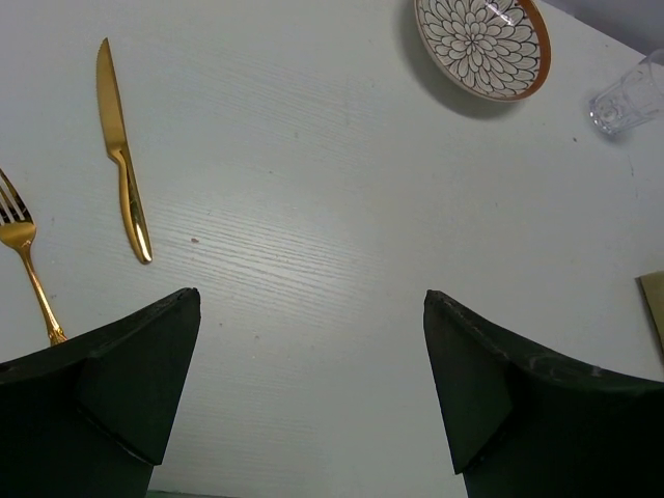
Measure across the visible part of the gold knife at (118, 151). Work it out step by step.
Actual size: about 20.2 cm
Edges: (98, 52), (142, 263)
Size in pixels = sqrt((142 - 98)^2 + (263 - 52)^2) = 216 px
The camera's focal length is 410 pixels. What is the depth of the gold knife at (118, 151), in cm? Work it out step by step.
Depth = focal length * actual size / size in pixels = 410 * 20.2 / 216 = 38.3 cm
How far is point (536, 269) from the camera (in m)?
0.49
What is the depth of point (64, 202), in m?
0.34
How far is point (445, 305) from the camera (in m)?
0.12
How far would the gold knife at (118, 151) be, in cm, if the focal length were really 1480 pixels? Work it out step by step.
Depth = focal length * actual size / size in pixels = 1480 * 20.2 / 216 = 138.4 cm
